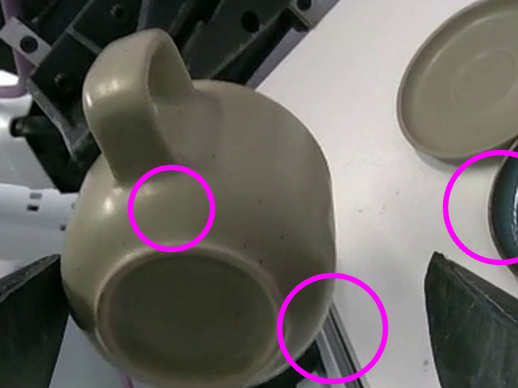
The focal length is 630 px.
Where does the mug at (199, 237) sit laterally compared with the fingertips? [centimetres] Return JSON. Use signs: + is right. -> {"right_cm": -0.7}
